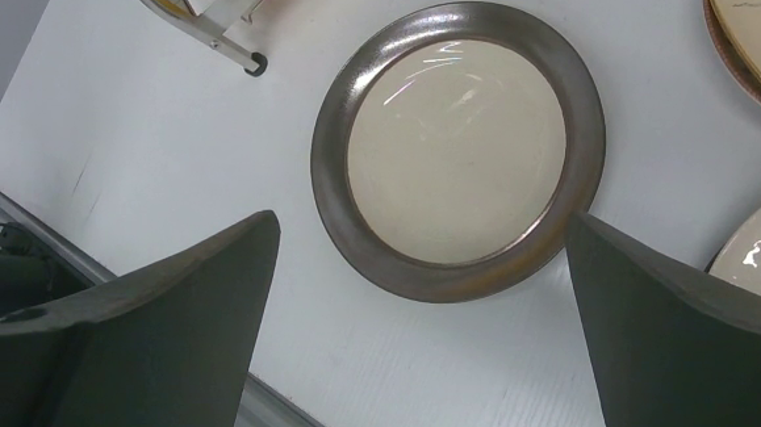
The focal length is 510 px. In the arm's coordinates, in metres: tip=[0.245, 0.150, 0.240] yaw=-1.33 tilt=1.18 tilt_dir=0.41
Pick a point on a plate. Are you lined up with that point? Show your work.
Plate: at (458, 151)
Going straight down, the gripper lands at: (536, 273)
Offset right in the picture ≈ -0.059 m
Offset up in the picture ≈ 0.095 m
Picture right, in the arm's axes = (cos(yaw), sin(yaw)) = (cos(-1.33), sin(-1.33)) = (0.238, -0.971)
Picture up, in the arm's axes = (-sin(yaw), cos(yaw)) = (0.971, 0.238)
Move = offset right × picture right + offset up × picture up = -0.059 × (0.238, -0.971) + 0.095 × (0.971, 0.238) = (0.078, 0.080) m
Target = tip + move = (0.245, 0.150) + (0.078, 0.080) = (0.323, 0.230) m
Distance to move = √(0.078² + 0.080²) = 0.112 m
Lined up (within 0.02 m)? 0.112 ≥ 0.02, so no
